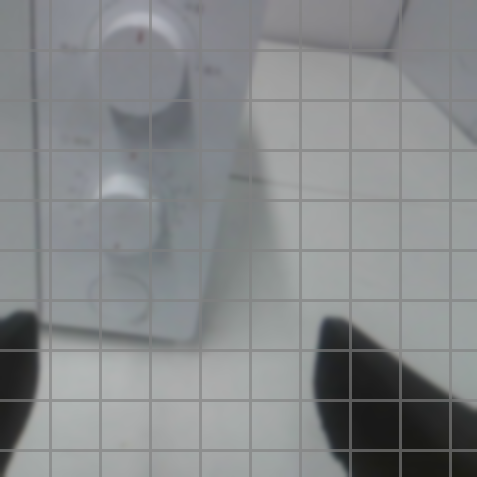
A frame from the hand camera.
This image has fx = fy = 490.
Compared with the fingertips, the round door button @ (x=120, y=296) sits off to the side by 3 centimeters to the left.
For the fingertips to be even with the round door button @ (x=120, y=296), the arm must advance 15 centimeters.
